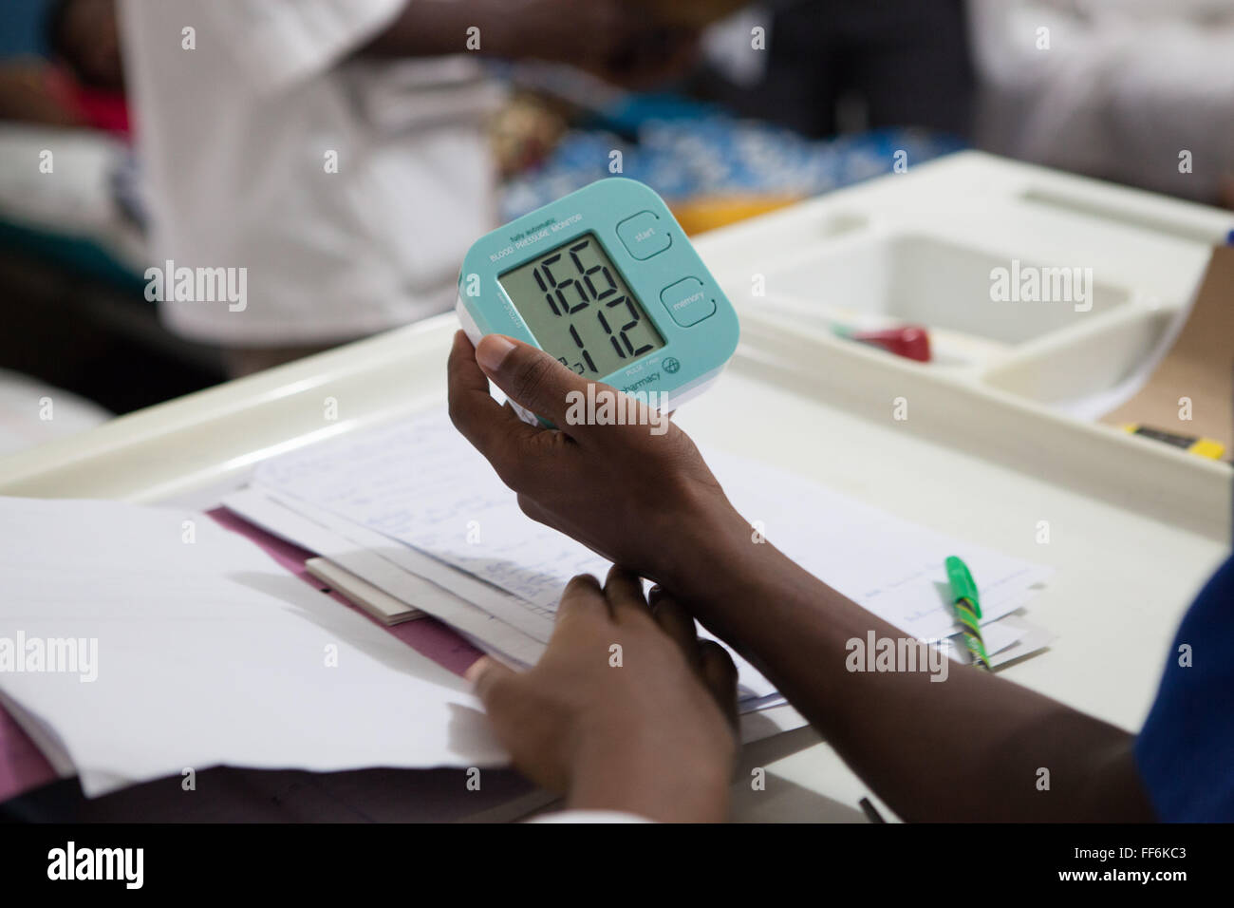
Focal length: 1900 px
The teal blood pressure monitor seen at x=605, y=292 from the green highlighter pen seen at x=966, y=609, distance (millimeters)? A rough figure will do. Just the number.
237
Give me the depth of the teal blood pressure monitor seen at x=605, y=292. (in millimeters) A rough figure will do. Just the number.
941
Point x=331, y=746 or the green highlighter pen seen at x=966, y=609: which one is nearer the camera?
point x=331, y=746
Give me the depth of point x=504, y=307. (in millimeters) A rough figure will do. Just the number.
923
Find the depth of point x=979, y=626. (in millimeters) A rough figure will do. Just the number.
927
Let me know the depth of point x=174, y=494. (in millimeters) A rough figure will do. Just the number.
1060
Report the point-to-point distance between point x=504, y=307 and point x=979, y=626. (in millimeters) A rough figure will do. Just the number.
279
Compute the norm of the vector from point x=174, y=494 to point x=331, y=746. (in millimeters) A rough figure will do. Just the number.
310
